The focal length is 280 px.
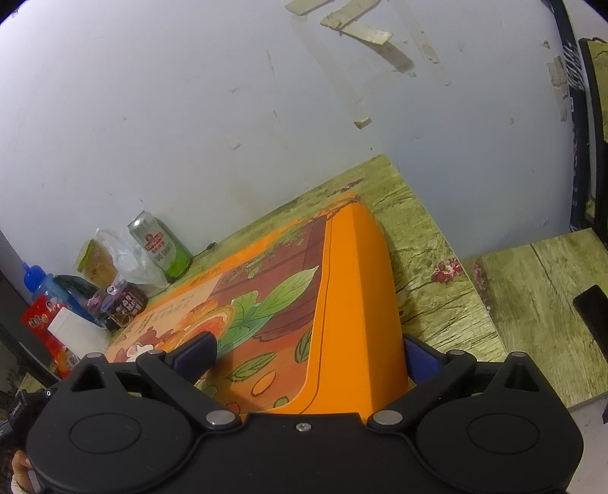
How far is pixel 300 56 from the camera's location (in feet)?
1.229

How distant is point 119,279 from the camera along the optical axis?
587mm

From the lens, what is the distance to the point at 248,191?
0.531 metres

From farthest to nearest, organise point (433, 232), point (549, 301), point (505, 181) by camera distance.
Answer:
point (505, 181)
point (549, 301)
point (433, 232)

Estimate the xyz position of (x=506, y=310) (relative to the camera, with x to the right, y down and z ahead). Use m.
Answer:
(0.382, 0.083, 0.439)

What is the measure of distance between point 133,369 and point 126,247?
1.913ft

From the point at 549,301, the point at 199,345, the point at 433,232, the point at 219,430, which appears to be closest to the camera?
the point at 219,430

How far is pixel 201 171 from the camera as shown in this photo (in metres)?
0.508

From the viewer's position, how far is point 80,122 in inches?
16.73

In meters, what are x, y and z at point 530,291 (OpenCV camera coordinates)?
(0.441, 0.049, 0.429)

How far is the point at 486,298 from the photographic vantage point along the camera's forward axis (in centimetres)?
48.7

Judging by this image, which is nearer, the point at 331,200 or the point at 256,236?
the point at 331,200

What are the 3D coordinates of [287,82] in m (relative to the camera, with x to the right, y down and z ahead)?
(-0.031, -0.309, 0.404)

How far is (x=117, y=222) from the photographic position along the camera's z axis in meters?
0.581

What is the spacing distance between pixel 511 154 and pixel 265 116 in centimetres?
48.9

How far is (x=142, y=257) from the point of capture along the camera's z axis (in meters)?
0.549

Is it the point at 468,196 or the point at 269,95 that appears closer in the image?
the point at 269,95

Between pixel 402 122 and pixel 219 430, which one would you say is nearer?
pixel 219 430

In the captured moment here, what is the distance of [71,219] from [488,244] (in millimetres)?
1071

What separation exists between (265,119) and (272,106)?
0.028 meters

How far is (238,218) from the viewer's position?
1.860 feet

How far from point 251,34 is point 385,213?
0.375m

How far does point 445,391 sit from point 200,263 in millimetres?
566
